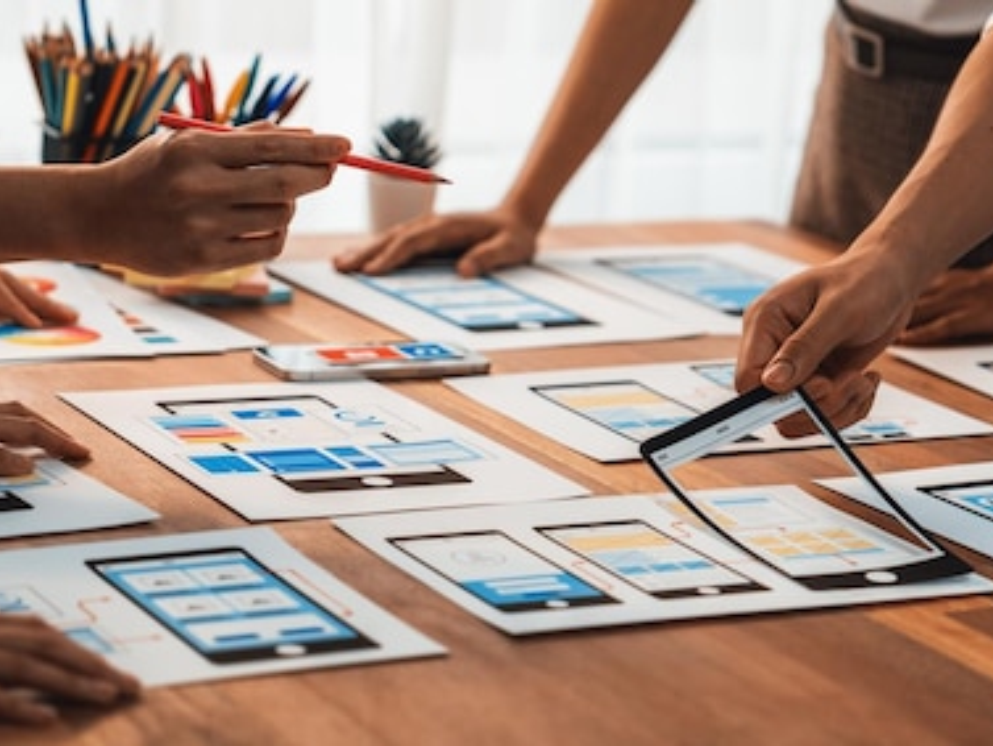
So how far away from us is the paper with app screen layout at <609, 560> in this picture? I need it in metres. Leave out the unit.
1.74
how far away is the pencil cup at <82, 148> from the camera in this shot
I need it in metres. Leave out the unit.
2.33
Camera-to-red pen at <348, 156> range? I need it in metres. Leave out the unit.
1.83
